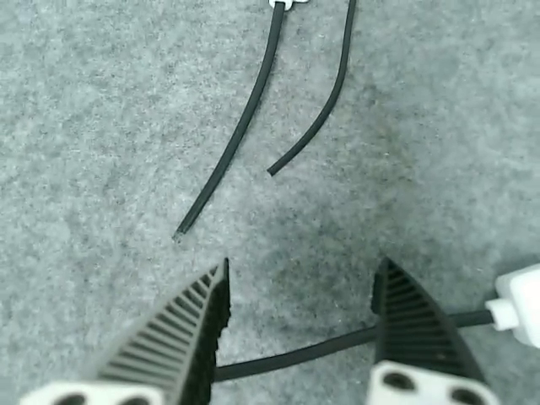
Operator: Let me know the depth of the surface at <462, 214>. (in cm)
Robot: 16.0
Operator: What is the Euclidean distance between the surface at <304, 250> and the surface at <58, 132>? (in cm)
Robot: 11.6
Operator: Estimate depth: the surface at <321, 286>. (in cm)
Robot: 16.2
Operator: Estimate, in the real 3D scene, the distance from the surface at <321, 286> to the surface at <71, 127>. (in cm)
Robot: 12.6
Operator: Camera distance of the surface at <304, 250>? (in cm)
Robot: 16.2
Operator: Estimate the true distance between the surface at <462, 214> and the surface at <200, 24>. (in cm)
Robot: 13.7
